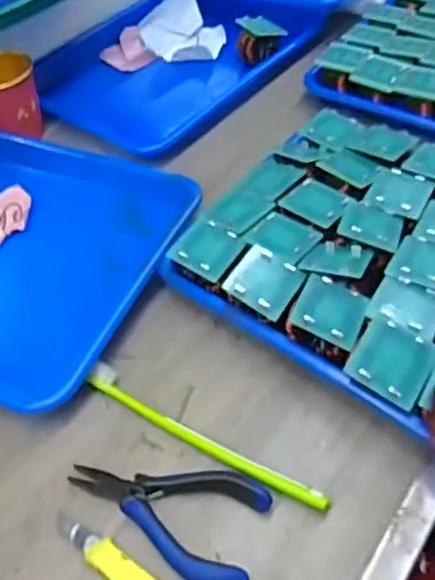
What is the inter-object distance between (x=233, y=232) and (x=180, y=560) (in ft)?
0.756

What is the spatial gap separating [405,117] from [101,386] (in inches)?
15.95

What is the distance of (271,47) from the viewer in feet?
2.377

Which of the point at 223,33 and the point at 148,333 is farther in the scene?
the point at 223,33

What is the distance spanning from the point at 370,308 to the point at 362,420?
0.249 ft

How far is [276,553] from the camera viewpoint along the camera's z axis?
0.380m

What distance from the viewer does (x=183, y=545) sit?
1.259 feet

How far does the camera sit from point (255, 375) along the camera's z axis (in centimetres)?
45.5

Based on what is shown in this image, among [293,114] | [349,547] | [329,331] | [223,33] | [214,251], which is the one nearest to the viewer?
[349,547]

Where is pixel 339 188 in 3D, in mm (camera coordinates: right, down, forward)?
(104, -86, 519)

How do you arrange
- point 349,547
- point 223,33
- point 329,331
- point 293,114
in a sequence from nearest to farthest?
point 349,547, point 329,331, point 293,114, point 223,33

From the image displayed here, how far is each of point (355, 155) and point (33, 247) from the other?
0.300 m

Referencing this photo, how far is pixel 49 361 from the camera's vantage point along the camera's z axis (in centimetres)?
47.5

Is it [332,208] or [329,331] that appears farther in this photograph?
[332,208]

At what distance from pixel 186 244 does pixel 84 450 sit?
16.6 centimetres

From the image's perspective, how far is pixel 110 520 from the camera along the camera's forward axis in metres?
0.395

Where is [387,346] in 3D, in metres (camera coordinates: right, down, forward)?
(0.108, 0.035, 0.399)

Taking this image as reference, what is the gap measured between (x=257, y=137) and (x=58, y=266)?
0.860 feet

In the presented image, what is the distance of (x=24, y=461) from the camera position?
426 millimetres

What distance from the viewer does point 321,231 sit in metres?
0.479

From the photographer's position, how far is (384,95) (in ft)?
2.045

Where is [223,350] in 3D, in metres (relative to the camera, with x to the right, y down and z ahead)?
(0.005, 0.045, 0.473)
